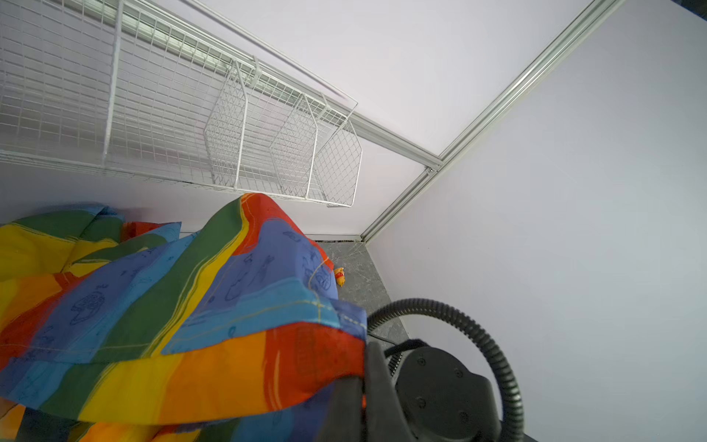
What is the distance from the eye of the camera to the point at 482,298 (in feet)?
2.386

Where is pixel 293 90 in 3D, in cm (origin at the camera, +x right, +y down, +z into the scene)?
(-10.6, -19.6, 41.1)

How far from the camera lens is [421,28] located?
44.3 centimetres

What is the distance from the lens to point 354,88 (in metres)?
0.479

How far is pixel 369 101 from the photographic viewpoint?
517mm

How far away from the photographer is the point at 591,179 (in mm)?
590

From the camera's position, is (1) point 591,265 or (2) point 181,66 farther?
(1) point 591,265

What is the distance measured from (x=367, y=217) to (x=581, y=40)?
0.716m

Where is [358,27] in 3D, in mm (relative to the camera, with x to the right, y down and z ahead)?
(1, -282, 396)

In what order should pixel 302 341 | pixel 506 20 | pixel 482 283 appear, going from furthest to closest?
1. pixel 482 283
2. pixel 506 20
3. pixel 302 341

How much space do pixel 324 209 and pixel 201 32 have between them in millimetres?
485

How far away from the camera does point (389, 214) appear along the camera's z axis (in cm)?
91.5

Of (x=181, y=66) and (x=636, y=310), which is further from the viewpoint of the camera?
(x=636, y=310)

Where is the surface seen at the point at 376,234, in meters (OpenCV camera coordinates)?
(0.075, 0.063, 0.969)

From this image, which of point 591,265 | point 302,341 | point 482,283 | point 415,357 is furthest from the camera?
point 482,283

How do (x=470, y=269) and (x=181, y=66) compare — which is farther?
(x=470, y=269)

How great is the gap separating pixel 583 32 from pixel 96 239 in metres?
1.064

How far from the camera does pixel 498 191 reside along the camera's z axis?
0.715m

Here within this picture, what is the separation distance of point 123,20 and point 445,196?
2.556ft

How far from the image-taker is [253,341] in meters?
0.093

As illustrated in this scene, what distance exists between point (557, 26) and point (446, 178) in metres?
0.420

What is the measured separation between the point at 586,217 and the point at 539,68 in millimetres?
373

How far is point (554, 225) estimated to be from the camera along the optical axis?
631 mm
